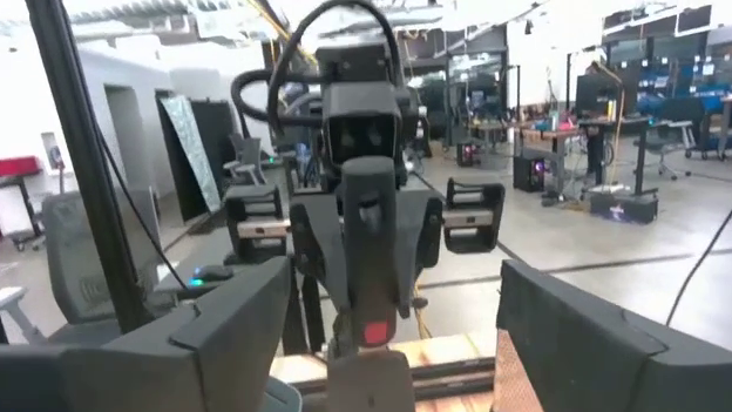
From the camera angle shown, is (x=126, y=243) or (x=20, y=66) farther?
(x=20, y=66)

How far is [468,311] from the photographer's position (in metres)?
2.625

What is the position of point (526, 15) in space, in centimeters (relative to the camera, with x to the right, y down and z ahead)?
(239.5, -284.2, 567.4)

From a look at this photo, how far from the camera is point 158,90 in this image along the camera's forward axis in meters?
5.404

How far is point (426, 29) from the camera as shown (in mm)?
5892

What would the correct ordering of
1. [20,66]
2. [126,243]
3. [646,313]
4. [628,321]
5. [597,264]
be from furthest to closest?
[20,66]
[597,264]
[646,313]
[126,243]
[628,321]

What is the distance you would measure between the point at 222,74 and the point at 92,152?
5741mm

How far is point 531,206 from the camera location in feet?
15.885

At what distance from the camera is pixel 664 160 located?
588.2 centimetres

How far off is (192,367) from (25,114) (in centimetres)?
646.4

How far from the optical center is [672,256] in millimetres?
3087

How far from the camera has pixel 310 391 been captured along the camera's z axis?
730mm

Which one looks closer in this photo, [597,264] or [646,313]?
[646,313]

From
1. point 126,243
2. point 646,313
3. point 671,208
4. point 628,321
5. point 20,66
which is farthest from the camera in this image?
point 20,66

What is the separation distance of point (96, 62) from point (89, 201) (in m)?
5.796

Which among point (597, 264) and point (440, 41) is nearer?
point (597, 264)

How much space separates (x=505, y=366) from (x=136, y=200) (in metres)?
1.569

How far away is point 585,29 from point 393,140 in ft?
21.659

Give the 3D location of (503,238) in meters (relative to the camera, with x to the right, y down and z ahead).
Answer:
(1.391, 0.331, 3.836)

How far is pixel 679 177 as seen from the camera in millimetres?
5274

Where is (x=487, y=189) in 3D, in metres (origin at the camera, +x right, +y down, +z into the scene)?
(0.082, -0.011, 0.258)

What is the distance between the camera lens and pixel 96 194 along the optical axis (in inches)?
22.28

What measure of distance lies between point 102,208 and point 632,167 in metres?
5.798
